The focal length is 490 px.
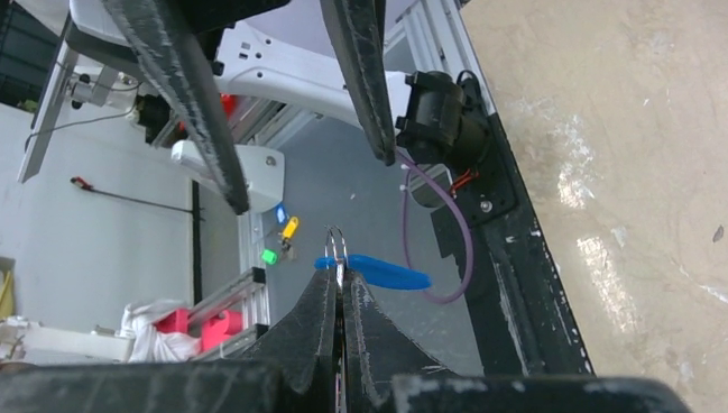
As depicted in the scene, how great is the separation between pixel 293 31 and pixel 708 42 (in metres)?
0.579

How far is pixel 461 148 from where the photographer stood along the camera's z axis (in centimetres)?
57.9

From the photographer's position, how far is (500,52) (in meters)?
0.642

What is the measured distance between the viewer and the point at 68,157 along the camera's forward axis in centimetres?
261.1

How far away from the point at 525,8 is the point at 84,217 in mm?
2562

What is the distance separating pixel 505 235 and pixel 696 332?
0.672ft

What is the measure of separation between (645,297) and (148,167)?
299.8cm

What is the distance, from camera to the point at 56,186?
2487 millimetres

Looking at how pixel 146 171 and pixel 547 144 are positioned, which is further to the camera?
pixel 146 171

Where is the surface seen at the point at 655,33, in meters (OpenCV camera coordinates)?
(0.296, -0.176, 0.505)

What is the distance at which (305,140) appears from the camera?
91.4 cm

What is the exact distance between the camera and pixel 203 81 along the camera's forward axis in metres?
0.129

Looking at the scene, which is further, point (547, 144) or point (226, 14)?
point (547, 144)

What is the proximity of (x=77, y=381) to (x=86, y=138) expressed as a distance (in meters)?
3.171

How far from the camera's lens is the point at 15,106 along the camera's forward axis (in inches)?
101.28

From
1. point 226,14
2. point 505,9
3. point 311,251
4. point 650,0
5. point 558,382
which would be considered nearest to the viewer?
point 558,382

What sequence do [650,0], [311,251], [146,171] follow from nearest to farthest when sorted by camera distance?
[650,0] < [311,251] < [146,171]

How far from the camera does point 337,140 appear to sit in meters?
0.842

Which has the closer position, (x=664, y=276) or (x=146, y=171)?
(x=664, y=276)

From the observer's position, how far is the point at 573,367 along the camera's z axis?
47.4 cm

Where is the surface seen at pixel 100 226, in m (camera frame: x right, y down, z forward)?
(-1.427, 0.106, 2.567)

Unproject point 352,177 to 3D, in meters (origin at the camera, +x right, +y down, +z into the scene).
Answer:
(-0.019, -0.046, 0.785)

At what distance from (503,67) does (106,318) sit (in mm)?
2377
